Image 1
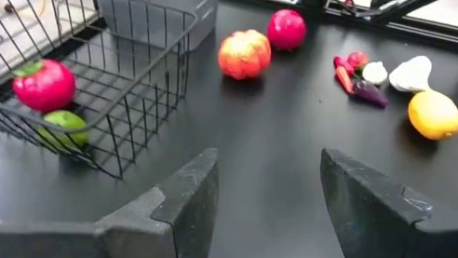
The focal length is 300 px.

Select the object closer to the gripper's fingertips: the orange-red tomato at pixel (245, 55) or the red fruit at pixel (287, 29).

The orange-red tomato.

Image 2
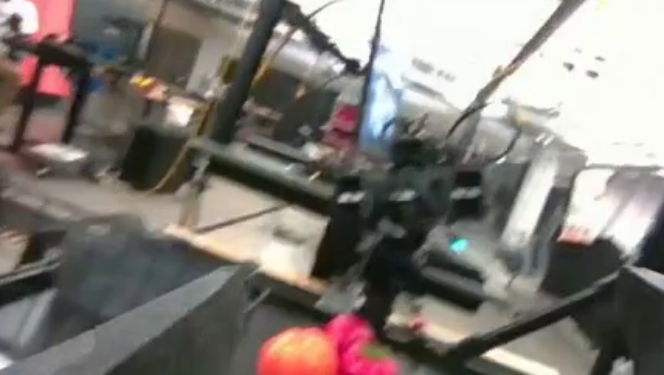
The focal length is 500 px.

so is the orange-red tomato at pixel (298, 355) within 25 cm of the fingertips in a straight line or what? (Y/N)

N.

